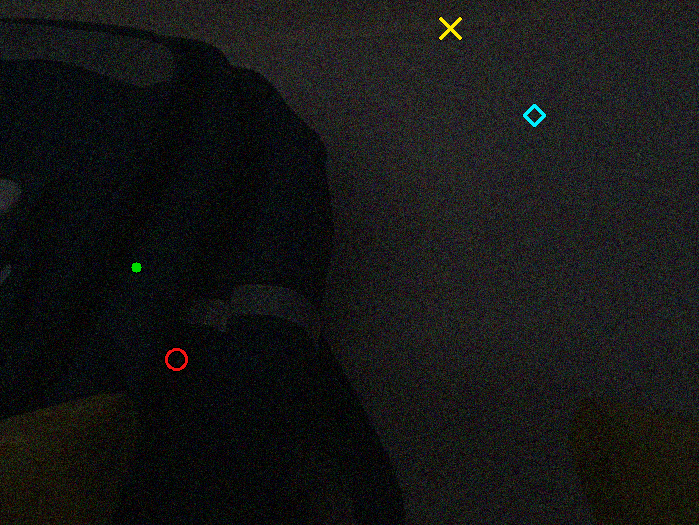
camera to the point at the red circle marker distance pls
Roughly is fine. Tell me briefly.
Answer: Approximately 13 cm.
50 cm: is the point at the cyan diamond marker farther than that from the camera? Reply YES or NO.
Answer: NO
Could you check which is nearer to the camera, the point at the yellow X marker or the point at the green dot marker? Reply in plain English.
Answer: The point at the green dot marker, by the look of it.
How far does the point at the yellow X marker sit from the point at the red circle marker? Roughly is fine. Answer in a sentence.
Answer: The distance is about 36 cm.
